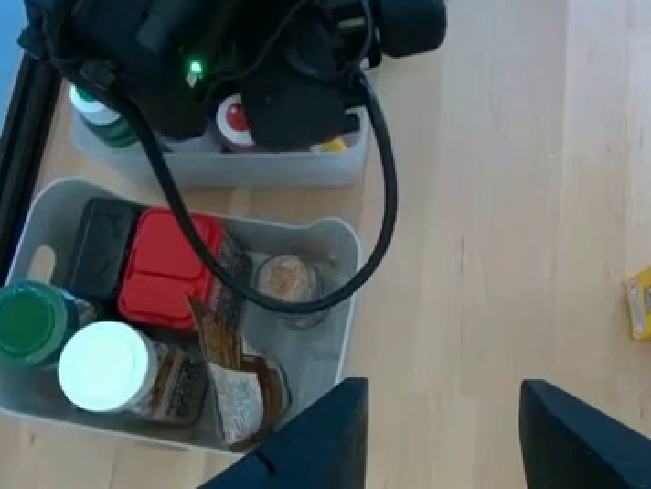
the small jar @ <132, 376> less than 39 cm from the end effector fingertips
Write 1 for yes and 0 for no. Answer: 1
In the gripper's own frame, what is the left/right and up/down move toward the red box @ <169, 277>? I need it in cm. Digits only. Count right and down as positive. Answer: (-13, 4)
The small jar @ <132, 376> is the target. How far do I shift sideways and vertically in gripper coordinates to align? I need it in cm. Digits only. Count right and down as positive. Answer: (-13, 8)
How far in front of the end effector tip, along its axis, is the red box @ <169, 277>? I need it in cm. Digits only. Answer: 22
